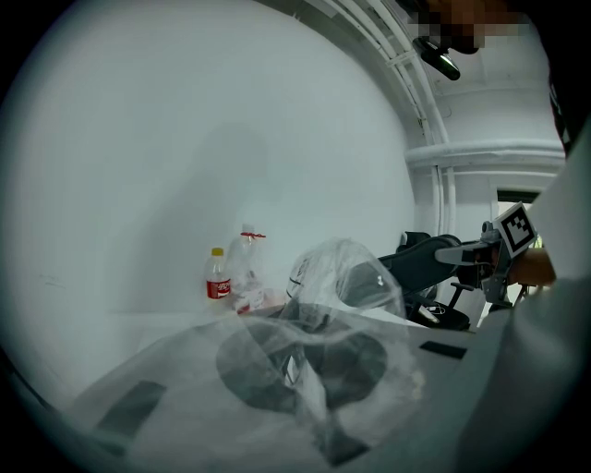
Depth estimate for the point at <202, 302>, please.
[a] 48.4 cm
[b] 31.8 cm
b
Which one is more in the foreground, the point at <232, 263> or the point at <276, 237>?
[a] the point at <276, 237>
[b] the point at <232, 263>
b
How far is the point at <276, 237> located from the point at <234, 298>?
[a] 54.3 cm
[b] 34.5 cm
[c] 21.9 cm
c
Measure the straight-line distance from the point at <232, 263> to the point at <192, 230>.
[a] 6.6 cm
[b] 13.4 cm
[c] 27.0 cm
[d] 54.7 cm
b
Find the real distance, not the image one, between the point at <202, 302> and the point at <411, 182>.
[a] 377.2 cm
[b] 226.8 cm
b
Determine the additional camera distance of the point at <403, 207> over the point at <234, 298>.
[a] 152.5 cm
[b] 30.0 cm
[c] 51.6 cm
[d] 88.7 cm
d
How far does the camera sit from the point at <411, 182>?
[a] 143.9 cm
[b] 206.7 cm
a
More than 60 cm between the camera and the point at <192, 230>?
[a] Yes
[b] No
b
